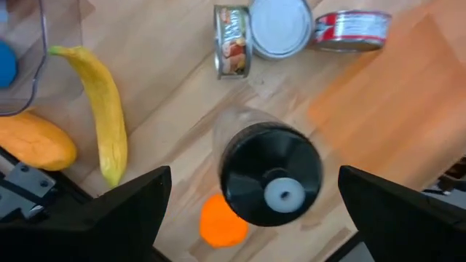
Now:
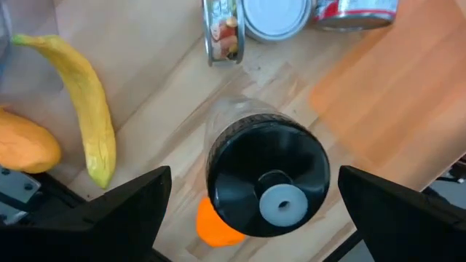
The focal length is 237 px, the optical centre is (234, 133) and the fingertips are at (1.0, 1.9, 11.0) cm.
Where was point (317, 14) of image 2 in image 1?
[316, 37]
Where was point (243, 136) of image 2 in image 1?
[251, 140]
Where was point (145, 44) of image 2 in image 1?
[159, 57]
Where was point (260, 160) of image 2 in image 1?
[266, 158]
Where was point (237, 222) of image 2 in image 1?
[244, 211]
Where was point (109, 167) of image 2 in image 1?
[121, 167]
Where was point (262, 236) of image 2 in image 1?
[266, 225]
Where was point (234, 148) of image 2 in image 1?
[244, 150]
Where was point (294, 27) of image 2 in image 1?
[295, 47]
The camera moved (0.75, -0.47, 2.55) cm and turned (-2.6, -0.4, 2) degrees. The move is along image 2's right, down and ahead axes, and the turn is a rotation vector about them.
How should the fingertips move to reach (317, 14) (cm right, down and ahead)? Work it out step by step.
In image 1: (316, 37)
Lens distortion: small
Corrected for the turn = (316, 37) rotated by (2.6, 0.4, -2) degrees = (316, 21)
Shift in y = 21 - 14 = 7 px, too small to triangulate
Estimated depth ≈ 26.4 cm
Right of the camera = (x - centre x) × depth / focal length = (317 - 234) × 26.4 / 237 = 9.2 cm
Down from the camera = (y - centre y) × depth / focal length = (14 - 133) × 26.4 / 237 = -13.3 cm
From the fingertips = (right, down, depth) - fingertips = (9.2, -13.3, 26.4) - (1.0, 1.9, 11.0) = (8.2, -15.2, 15.4) cm
Between the fingers? no
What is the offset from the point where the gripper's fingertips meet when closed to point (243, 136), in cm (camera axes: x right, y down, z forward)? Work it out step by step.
In image 1: (251, 140)
Lens distortion: small, but the parallax is too slight for a reliable depth
Estimated depth ≈ 11.3 cm
Right of the camera = (x - centre x) × depth / focal length = (243 - 234) × 11.3 / 237 = 0.4 cm
Down from the camera = (y - centre y) × depth / focal length = (136 - 133) × 11.3 / 237 = 0.1 cm
From the fingertips = (right, down, depth) - fingertips = (0.4, 0.1, 11.3) - (1.0, 1.9, 11.0) = (-0.6, -1.8, 0.3) cm
Between the fingers? maybe
